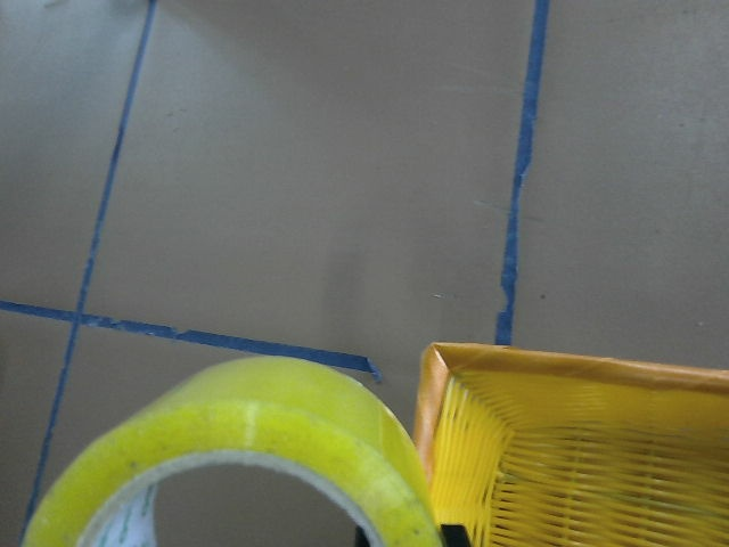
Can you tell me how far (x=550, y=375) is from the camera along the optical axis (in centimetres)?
25.5

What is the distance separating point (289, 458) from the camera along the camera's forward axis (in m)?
0.109

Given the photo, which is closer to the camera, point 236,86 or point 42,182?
point 236,86

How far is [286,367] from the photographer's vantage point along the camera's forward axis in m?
0.144

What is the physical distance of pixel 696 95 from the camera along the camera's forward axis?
0.316 metres

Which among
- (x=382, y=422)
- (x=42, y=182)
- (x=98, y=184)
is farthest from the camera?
(x=42, y=182)

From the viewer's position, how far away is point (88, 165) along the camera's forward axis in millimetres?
552

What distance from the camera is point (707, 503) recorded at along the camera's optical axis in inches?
10.29

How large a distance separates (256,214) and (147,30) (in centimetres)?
28.0

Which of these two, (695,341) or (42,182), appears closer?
(695,341)

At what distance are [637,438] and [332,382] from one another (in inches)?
8.48

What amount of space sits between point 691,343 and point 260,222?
1.037ft

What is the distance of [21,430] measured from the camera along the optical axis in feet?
1.652

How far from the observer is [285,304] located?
16.10 inches

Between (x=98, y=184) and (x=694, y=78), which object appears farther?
(x=98, y=184)

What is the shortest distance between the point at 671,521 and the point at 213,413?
10.32 inches

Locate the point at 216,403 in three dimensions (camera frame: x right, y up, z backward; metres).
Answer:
(-0.031, -0.028, -0.111)

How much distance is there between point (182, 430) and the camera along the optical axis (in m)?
0.108

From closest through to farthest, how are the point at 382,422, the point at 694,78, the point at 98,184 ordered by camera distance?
the point at 382,422
the point at 694,78
the point at 98,184

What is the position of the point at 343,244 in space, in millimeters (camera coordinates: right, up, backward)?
(-17, 21, -399)

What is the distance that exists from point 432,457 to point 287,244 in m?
0.216

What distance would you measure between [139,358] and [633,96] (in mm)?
431

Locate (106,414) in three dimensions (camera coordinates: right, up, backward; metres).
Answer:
(-0.228, -0.125, -0.462)
